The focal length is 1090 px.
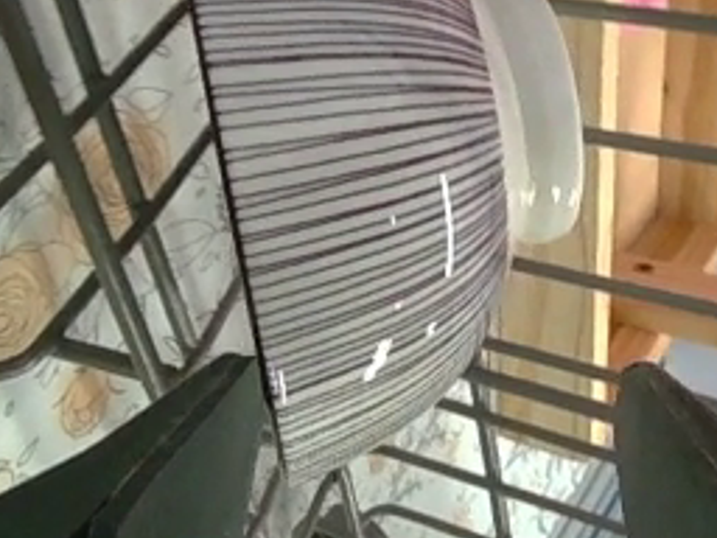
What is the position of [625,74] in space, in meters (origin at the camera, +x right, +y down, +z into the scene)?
(0.148, -0.108, 0.586)

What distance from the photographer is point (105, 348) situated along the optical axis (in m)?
0.279

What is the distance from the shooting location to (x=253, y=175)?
146 millimetres

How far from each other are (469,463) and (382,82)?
399mm

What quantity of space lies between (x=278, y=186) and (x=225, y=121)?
0.037 ft

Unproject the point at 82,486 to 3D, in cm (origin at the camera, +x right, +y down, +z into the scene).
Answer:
(-2.3, 1.8, 9.5)

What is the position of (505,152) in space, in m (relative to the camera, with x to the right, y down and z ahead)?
(0.024, -0.019, 0.175)

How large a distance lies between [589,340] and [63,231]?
0.284 metres

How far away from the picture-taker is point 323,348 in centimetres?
15.4

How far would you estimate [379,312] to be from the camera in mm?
158

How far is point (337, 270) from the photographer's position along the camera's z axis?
153mm

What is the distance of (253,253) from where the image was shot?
0.147 meters

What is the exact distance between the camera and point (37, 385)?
0.279 metres

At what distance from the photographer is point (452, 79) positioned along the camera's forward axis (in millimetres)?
164

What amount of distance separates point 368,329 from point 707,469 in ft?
0.234

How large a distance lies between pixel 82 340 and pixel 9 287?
0.025 m

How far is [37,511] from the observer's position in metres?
0.088
